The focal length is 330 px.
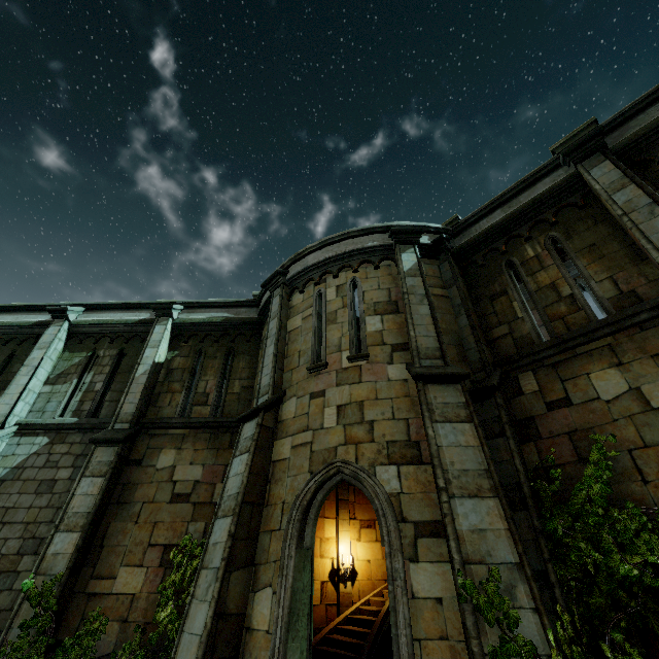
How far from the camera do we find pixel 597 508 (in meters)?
4.69

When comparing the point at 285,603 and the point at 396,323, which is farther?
the point at 396,323

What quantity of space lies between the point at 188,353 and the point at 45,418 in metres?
4.25

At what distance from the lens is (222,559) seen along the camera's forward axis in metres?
5.46

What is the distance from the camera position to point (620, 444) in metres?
4.95

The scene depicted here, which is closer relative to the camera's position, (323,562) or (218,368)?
(218,368)

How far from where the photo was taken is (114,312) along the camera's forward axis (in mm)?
11922

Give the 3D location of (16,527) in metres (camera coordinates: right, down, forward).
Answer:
(-7.29, 4.62, 7.69)

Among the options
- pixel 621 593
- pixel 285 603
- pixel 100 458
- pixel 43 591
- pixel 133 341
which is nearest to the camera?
pixel 621 593

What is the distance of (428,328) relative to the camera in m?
7.19

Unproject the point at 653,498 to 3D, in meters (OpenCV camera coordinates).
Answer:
(4.35, 2.27, 4.42)

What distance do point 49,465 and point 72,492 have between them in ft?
5.54

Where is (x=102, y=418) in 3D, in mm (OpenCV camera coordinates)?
(-6465, 2536, 9383)

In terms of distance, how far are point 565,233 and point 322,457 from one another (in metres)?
7.03

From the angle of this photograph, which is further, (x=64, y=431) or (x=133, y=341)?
(x=133, y=341)

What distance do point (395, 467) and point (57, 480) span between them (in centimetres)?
864

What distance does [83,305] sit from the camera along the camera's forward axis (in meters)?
12.0

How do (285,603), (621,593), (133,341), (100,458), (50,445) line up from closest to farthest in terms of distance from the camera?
(621,593)
(285,603)
(100,458)
(50,445)
(133,341)

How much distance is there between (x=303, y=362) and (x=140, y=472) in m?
5.12

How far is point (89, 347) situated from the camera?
436 inches

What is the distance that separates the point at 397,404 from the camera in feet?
21.2

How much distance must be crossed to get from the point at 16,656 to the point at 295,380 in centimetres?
675

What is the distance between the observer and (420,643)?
423 centimetres
